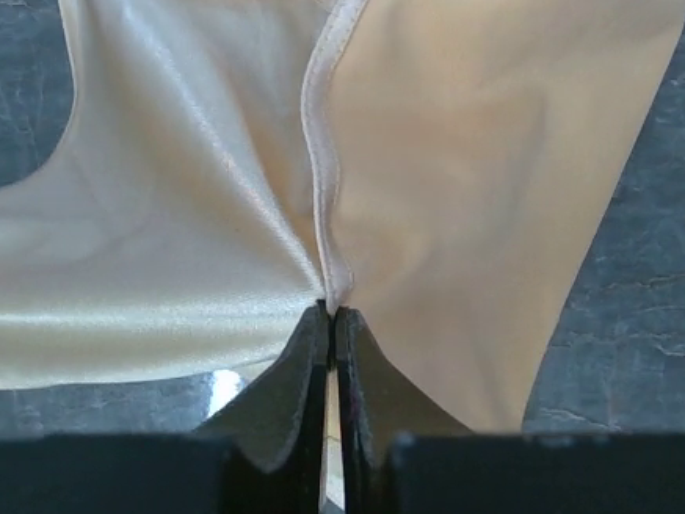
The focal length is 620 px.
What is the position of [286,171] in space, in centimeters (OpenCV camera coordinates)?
(-2.1, -3.1, 22.3)

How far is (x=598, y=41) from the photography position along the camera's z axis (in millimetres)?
226

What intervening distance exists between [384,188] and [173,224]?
0.267 ft

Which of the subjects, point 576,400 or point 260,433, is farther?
point 576,400

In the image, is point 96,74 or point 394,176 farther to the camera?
point 96,74

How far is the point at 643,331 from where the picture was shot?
10.26 inches

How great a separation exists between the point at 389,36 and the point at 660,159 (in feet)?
0.423

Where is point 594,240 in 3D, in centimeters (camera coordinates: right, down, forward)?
(10.8, -0.7, 26.1)

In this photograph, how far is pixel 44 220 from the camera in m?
0.238

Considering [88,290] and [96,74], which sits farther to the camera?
[96,74]

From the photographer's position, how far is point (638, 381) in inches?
10.33

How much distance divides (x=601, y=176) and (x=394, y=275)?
0.094 m

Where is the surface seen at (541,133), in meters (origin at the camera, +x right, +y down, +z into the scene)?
(0.075, -0.047, 0.230)

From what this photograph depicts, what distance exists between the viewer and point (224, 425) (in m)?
0.081

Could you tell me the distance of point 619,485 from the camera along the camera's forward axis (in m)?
0.033

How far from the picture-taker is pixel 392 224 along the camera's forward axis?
0.220 metres

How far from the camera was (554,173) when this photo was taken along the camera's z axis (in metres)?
0.234

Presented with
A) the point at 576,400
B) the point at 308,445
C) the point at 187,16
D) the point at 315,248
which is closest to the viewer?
the point at 308,445

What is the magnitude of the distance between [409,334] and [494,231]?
0.051m

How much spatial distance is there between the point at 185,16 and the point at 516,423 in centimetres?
21.2

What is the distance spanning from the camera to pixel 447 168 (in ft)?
0.746

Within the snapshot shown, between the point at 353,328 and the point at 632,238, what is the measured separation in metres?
0.181

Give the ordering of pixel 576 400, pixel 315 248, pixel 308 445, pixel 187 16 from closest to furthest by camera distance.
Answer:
pixel 308 445 → pixel 315 248 → pixel 187 16 → pixel 576 400
